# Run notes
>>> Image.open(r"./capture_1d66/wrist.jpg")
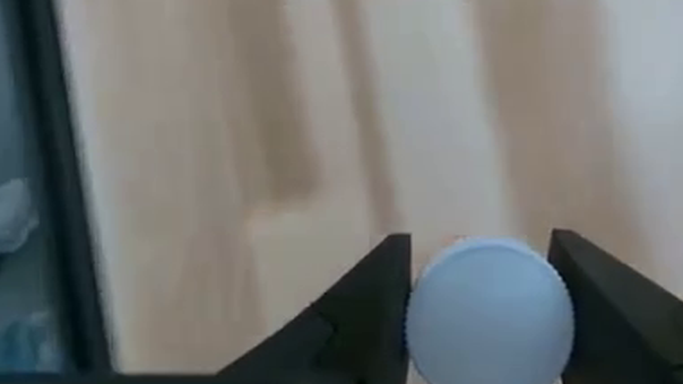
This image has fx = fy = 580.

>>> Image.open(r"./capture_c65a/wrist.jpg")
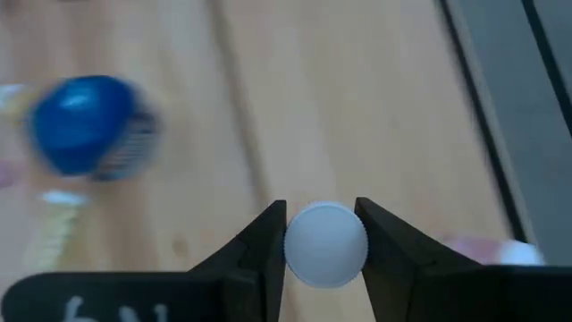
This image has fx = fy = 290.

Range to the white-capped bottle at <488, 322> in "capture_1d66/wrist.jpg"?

8.5 cm

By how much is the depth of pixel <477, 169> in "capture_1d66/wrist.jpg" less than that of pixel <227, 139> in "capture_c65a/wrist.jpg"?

8.2 cm

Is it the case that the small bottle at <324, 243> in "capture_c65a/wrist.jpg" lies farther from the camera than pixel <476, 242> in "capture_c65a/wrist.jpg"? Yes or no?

no

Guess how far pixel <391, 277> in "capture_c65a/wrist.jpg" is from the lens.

7.3 cm

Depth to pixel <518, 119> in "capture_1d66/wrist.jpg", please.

17.8 cm

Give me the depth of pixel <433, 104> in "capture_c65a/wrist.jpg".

25.4 cm

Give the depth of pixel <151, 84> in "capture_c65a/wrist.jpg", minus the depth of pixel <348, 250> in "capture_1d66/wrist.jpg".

6.5 cm

